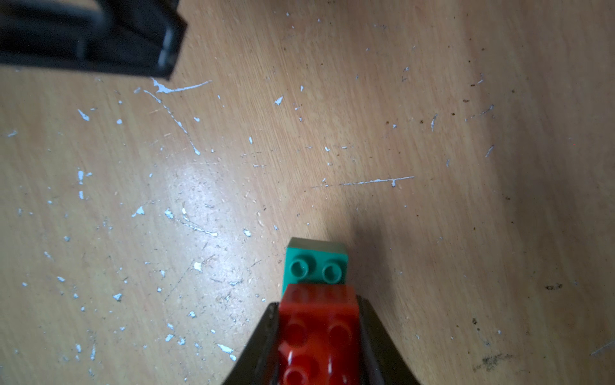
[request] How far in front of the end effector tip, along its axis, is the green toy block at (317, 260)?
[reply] 1.7 centimeters in the pointing direction.
